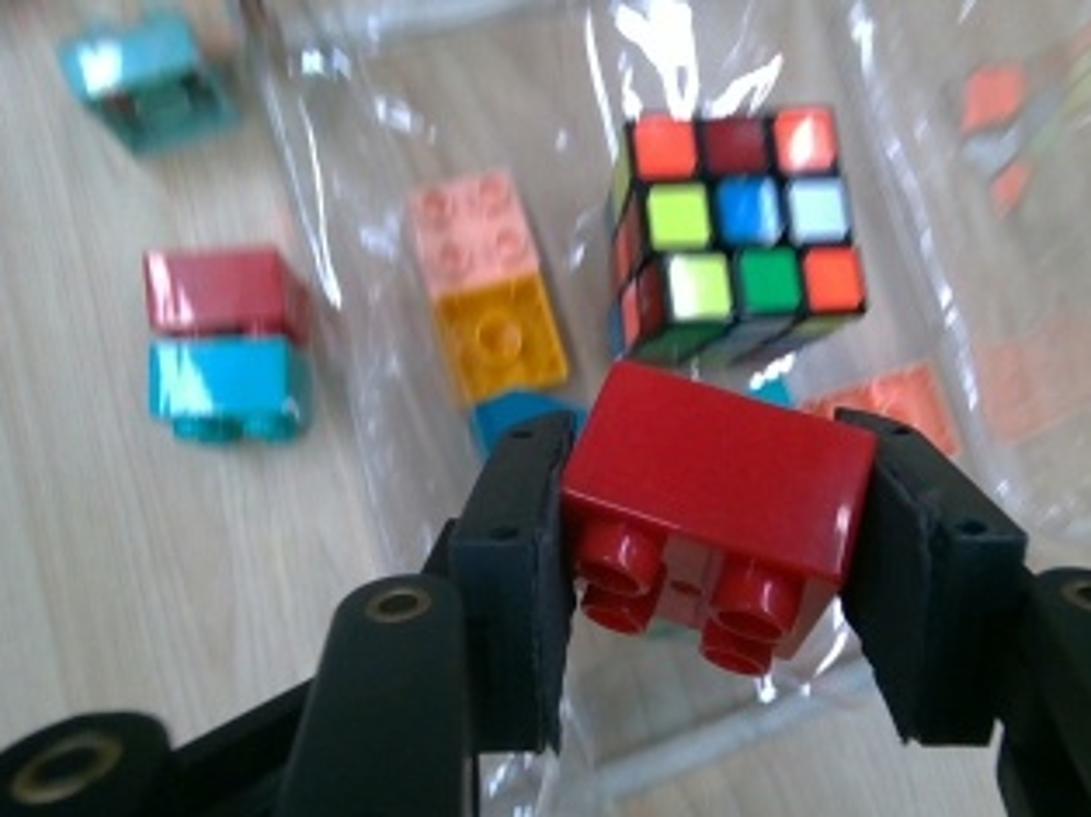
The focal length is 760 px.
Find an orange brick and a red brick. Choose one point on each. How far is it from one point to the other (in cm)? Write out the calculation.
Orange brick: at (502, 332), depth ≈ 21.1 cm
Red brick: at (710, 498), depth ≈ 7.1 cm
Offset in the image plane ≈ 5.5 cm
Depth offset = 21.1 − 7.1 = 14.0 cm
Total distance = √(offset in the image plane² + depth offset²) = √(5.5² + 14.0²) = 15.0 cm
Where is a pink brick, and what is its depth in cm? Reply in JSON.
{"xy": [474, 224], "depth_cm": 21.2}
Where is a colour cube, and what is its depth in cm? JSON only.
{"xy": [734, 238], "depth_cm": 18.8}
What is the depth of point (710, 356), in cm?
22.0
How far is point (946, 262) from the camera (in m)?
0.267
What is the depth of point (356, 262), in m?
0.225
